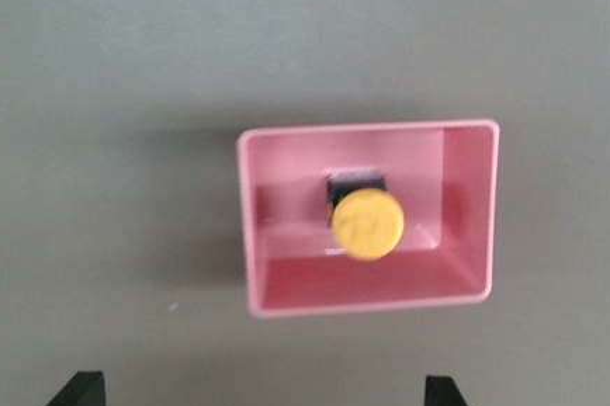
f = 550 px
Down or up in the image: which way moves the gripper toward the yellow button?
A) up B) down
A)
The gripper should back off from the pink bin @ [437, 165]; which way should it move sideways?
A) right B) left
B)
Are the gripper's fingertips right or left of the yellow button from this viewpoint?
A) left B) right
A)
